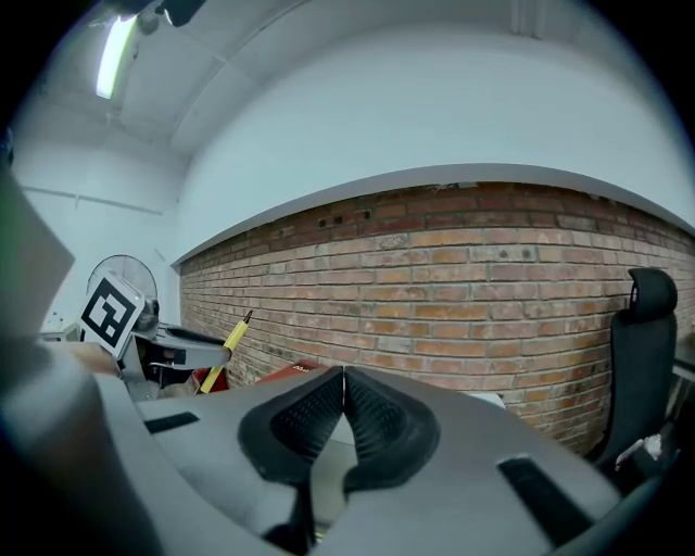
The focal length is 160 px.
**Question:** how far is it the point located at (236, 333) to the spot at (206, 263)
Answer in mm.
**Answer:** 1386

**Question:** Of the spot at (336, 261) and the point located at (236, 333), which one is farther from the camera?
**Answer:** spot at (336, 261)

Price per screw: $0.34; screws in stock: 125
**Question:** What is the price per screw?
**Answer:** $0.34

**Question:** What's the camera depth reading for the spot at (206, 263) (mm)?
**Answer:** 1117

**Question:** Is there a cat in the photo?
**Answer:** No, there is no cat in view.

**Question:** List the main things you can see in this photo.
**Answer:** Gripper, brick wall, black chair, fan, square marker, yellow tool, ceiling light

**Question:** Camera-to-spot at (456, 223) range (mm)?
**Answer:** 449

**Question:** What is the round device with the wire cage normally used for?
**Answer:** Blowing air to cool people

